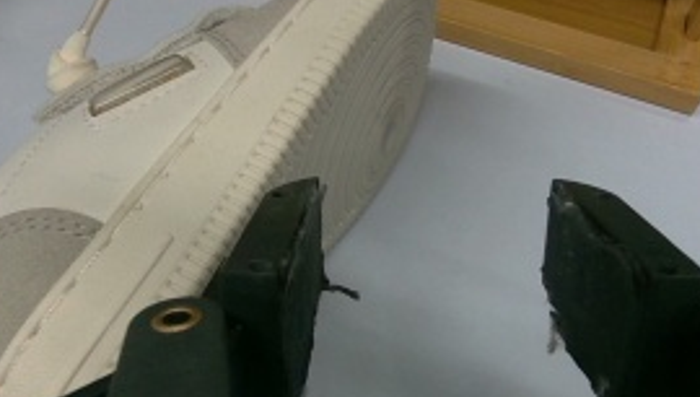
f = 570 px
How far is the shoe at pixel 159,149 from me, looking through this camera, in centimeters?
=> It's 11.4 centimeters away.
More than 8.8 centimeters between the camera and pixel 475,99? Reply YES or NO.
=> YES
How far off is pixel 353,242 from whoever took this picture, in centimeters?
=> It's 17.6 centimeters away.
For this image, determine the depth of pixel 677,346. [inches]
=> 2.7 inches, roughly.
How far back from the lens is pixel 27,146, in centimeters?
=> The depth is 12.2 centimeters.
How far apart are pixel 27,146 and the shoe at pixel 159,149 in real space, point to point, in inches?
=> That's roughly 1.2 inches.
